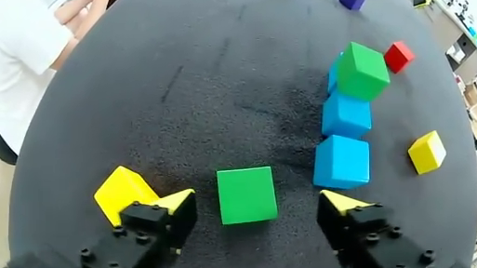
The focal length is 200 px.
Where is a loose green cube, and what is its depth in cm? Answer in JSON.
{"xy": [247, 194], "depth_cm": 10.4}
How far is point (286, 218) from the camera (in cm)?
12.6
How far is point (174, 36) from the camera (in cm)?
18.5
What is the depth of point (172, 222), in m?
0.080
